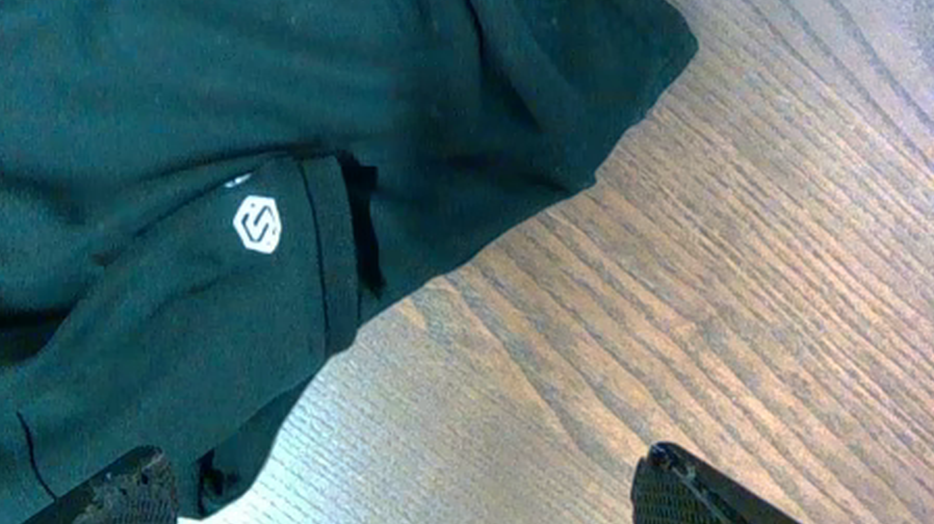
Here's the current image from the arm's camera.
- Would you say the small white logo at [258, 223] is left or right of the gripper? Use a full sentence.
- With respect to the fingers, the small white logo at [258, 223] is located on the left.
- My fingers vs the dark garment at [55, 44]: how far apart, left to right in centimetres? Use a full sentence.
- Measured left/right from the fingertips, the dark garment sits 13.1 centimeters to the left.
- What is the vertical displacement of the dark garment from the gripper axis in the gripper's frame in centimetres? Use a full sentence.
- Relative to where the jaws point in the wrist view, the dark garment is 2.8 centimeters up.
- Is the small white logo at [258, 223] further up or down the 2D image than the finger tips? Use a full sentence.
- In the 2D image, the small white logo at [258, 223] appears further up.
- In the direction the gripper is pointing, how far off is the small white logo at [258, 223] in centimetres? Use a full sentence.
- The small white logo at [258, 223] lies ahead of the gripper tips, along the gripper axis, by 13.7 centimeters.
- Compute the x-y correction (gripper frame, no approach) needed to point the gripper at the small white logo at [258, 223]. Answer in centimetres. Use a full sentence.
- In the end effector's frame, pointing the fingers straight at the small white logo at [258, 223] calls for a shift of 5.0 centimeters to the left and 2.3 centimeters down.
